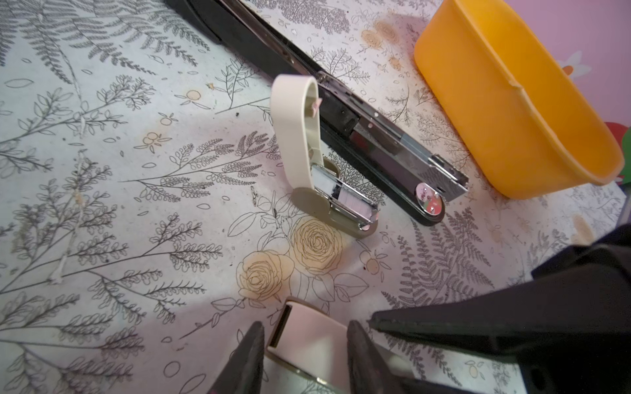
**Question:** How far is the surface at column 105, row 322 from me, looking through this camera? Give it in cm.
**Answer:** 9.8 cm

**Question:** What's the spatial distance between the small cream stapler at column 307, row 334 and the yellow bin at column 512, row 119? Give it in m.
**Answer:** 0.255 m

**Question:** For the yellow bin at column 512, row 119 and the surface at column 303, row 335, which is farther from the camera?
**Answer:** the yellow bin at column 512, row 119

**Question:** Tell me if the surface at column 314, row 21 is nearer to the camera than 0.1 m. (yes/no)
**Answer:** no

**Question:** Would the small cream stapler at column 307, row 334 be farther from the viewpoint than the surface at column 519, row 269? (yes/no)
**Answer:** no

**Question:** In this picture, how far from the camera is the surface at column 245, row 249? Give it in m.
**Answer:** 0.130 m

